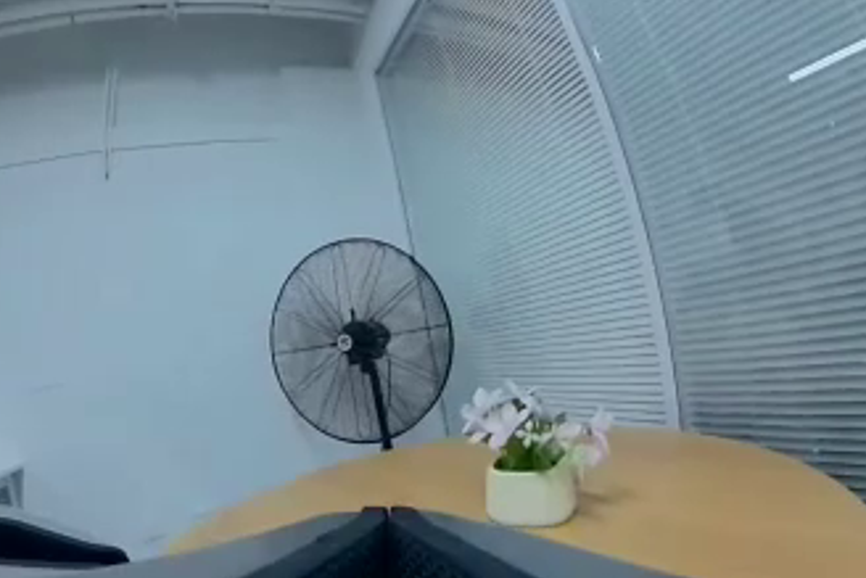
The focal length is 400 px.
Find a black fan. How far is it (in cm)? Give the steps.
Pixel: (360, 336)
Edges: (294, 274), (428, 408)
Size in the image = sqrt((428 - 294)**2 + (408 - 274)**2) = 190 px
Actual size ~ 73.1 cm
Depth = focal length * actual size / size in the image = 400 * 73.1 / 190 = 153.9 cm
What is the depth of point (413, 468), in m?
0.81
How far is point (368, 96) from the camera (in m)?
1.95
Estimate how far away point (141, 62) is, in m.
1.75
